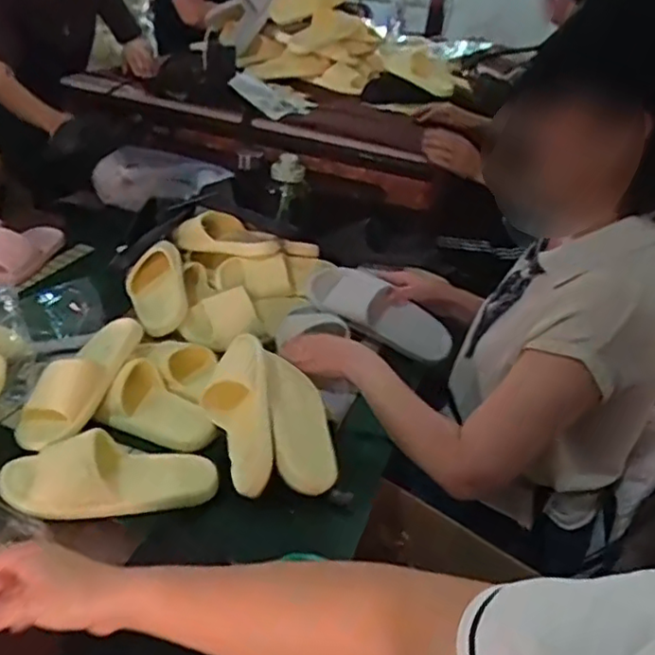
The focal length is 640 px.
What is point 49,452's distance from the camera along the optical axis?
2.555 ft

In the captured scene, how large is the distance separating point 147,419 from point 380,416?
34.5 cm

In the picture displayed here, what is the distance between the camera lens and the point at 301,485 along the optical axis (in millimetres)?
782

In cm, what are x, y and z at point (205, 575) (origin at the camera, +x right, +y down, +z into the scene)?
(-9.4, 19.2, 49.5)

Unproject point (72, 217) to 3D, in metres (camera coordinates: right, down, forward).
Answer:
(-0.660, -0.285, 1.655)

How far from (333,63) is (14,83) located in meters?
0.871

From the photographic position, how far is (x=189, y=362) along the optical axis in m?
0.990

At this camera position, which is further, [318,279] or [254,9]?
[254,9]

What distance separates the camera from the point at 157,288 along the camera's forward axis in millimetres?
1135

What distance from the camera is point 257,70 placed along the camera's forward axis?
2.239 meters

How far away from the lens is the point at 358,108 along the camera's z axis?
6.309 feet

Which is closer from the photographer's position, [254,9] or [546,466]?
[546,466]

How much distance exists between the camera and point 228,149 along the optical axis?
1599 mm

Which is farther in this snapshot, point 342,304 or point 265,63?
point 265,63

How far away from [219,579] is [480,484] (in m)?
0.523

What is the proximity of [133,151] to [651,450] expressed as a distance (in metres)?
1.376

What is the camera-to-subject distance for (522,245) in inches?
65.69

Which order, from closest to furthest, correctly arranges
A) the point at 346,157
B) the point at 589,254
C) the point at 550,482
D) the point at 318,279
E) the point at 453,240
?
the point at 589,254 → the point at 550,482 → the point at 318,279 → the point at 346,157 → the point at 453,240

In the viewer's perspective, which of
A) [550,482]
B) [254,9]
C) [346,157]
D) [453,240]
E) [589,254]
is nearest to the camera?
[589,254]

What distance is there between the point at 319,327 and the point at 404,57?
56.69 inches

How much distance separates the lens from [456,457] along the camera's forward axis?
900mm

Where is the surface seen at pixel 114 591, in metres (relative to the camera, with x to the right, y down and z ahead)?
(-0.165, 0.204, 0.495)

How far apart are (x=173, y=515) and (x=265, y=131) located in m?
1.059
